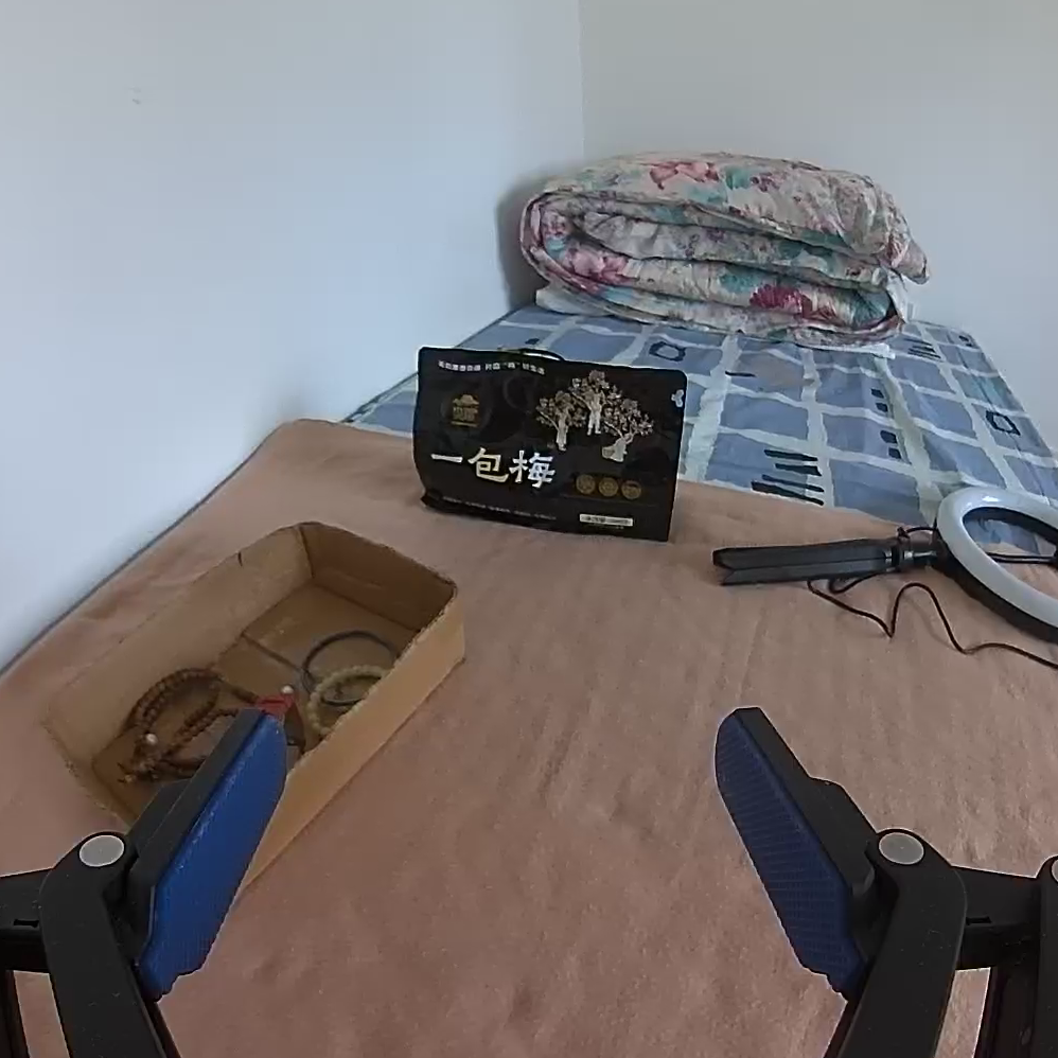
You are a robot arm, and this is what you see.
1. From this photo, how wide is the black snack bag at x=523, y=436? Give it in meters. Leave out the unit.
0.15
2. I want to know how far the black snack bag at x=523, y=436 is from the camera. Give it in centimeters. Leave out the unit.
56
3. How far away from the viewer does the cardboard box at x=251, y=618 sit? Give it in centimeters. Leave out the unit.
48
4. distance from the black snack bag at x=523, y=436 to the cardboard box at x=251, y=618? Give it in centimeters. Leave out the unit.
27
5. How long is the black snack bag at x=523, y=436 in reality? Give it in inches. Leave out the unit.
9
